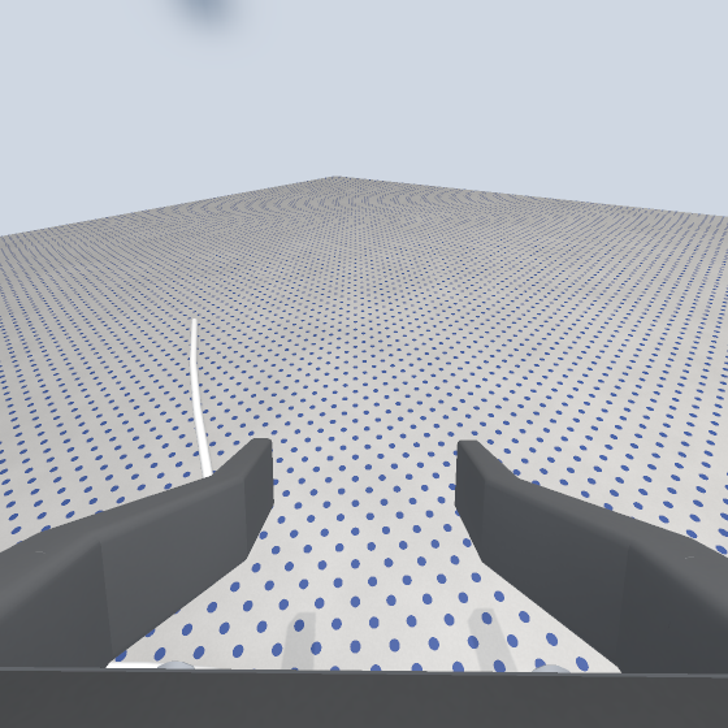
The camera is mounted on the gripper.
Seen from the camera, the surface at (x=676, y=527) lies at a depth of 14.9 centimeters.
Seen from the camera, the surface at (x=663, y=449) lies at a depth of 18.2 centimeters.
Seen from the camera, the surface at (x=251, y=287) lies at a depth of 37.6 centimeters.
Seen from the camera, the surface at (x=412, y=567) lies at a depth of 13.9 centimeters.
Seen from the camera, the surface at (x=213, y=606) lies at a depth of 13.1 centimeters.
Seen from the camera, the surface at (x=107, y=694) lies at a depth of 2.6 centimeters.
